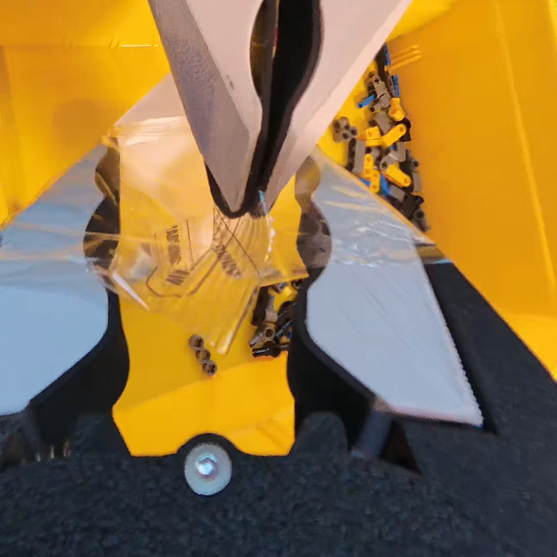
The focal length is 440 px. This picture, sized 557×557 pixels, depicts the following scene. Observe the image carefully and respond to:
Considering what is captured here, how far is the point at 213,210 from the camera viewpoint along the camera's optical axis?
0.367ft

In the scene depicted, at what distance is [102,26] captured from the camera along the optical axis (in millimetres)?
176

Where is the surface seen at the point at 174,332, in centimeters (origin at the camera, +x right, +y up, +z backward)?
(-5.8, -2.6, -23.5)

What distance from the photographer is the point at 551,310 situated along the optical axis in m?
0.284

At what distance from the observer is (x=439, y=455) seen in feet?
0.219

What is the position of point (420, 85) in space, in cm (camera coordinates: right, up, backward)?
(9.5, 13.6, -29.7)

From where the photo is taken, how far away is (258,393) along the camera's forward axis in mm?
248

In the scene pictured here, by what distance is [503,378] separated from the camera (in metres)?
0.077

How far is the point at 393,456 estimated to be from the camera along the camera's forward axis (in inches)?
2.94

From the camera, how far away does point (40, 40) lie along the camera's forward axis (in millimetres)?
173

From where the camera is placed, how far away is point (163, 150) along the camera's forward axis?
0.124 meters

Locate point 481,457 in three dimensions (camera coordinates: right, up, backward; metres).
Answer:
(0.025, -0.021, -0.068)
